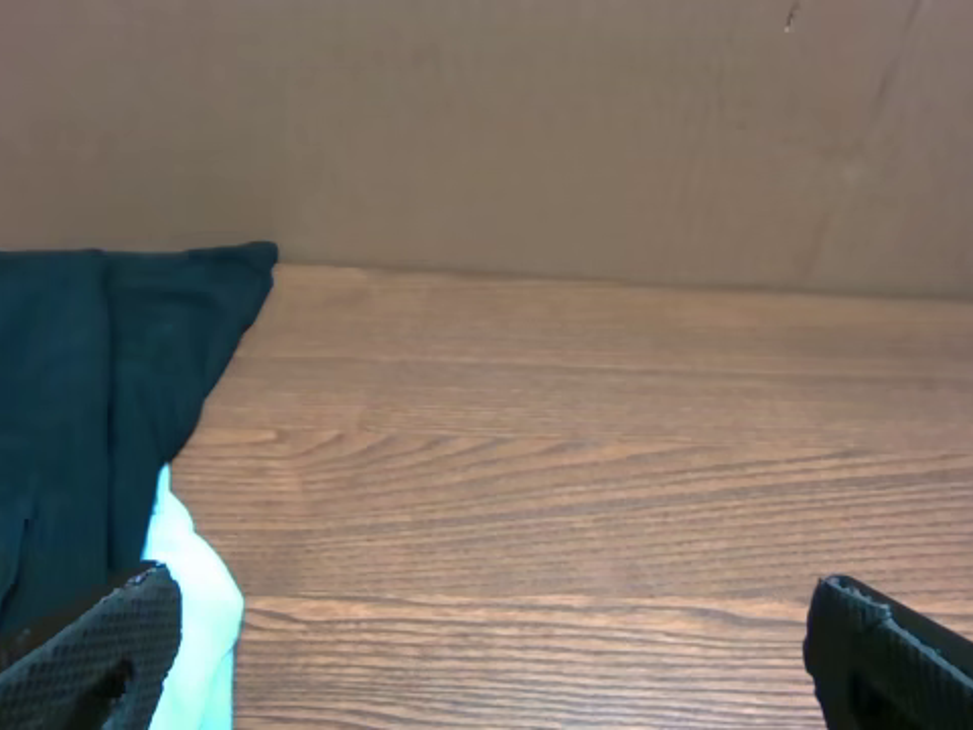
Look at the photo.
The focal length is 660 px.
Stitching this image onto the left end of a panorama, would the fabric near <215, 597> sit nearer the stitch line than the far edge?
no

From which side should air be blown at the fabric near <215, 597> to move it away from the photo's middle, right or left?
right

